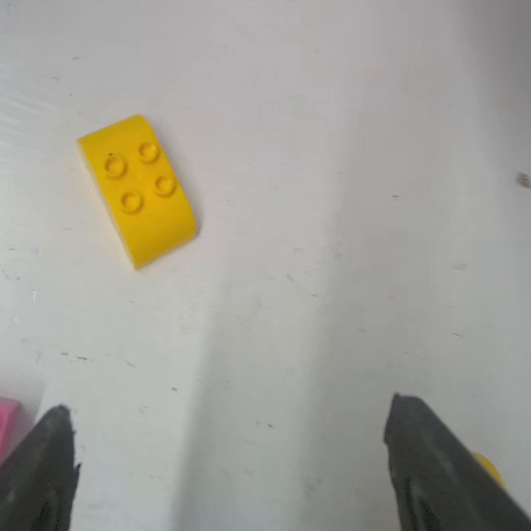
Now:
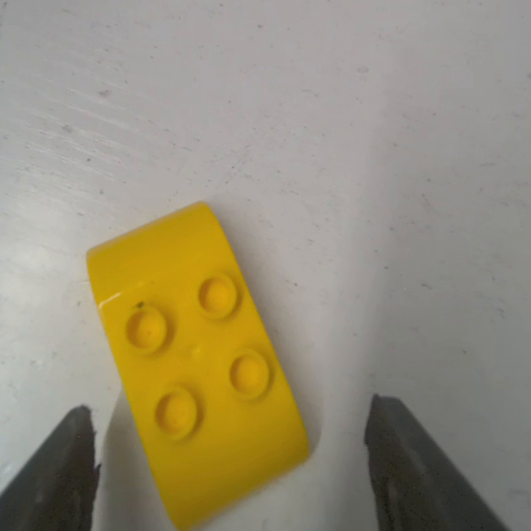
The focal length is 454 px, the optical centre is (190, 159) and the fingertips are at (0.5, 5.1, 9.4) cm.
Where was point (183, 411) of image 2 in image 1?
[134, 200]
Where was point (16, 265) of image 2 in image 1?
[31, 154]
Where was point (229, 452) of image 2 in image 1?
[158, 219]
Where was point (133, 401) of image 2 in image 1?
[109, 196]
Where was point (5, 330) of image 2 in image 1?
[29, 186]
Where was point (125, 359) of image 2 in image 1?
[104, 178]
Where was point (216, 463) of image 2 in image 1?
[151, 224]
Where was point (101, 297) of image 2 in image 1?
[89, 153]
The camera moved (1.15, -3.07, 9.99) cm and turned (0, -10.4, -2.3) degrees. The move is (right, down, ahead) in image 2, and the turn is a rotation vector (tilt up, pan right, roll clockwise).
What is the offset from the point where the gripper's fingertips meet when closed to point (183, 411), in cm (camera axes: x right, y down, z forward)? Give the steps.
In image 1: (134, 200)
Lens distortion: small
Without the rotation = (134, 200) rotated by (0, 10.4, 2.3) degrees = (215, 199)
Parallax in y = 199 - 411 = -212 px
Pixels from centre = 199 - 159 = 40 px
Depth = (focal length * move down - pixels from centre * move ahead) / parallax = (454 * (-3.07) - 40 * 9.99) / (-212) = (-1393.78 - 399.6) / (-212) = -1793.38 / (-212) = 8.5 cm
Right of the camera: about -0.2 cm
Down from the camera: about 4.4 cm
From the fingertips = (right, down, depth) - fingertips = (-0.2, 4.4, 8.5) - (0.5, 5.1, 9.4) = (-0.7, -0.7, -0.9) cm
Between the fingers? maybe
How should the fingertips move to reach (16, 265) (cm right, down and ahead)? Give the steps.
In image 1: (31, 154)
Lens distortion: small
Without the rotation = (31, 154) rotated by (0, 10.4, 2.3) degrees = (119, 150)
Parallax in y = 150 - 265 = -115 px
Pixels from centre = 150 - 159 = -9 px
Depth = (focal length * move down - pixels from centre * move ahead) / parallax = (454 * (-3.07) - (-9) * 9.99) / (-115) = (-1393.78 - (-89.91)) / (-115) = -1303.87 / (-115) = 11.3 cm
Right of the camera: about -4.4 cm
Down from the camera: about 2.5 cm
From the fingertips = (right, down, depth) - fingertips = (-4.4, 2.5, 11.3) - (0.5, 5.1, 9.4) = (-4.9, -2.6, 1.9) cm
Between the fingers? no
